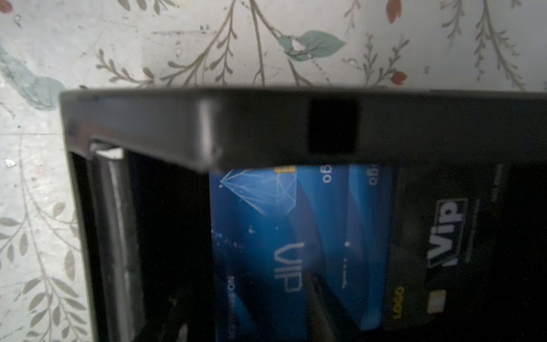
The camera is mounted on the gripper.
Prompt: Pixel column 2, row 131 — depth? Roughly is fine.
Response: About 89 mm.

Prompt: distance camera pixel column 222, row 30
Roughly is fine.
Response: About 97 mm.

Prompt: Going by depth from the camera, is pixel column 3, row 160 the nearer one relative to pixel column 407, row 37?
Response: Yes.

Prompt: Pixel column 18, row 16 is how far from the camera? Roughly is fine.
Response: About 80 mm.

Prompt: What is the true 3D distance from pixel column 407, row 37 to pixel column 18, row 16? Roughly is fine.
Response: About 155 mm.

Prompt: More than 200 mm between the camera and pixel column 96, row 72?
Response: No.

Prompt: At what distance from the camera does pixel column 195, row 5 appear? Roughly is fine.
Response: About 92 mm.

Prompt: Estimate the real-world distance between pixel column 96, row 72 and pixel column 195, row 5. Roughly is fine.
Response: About 45 mm.

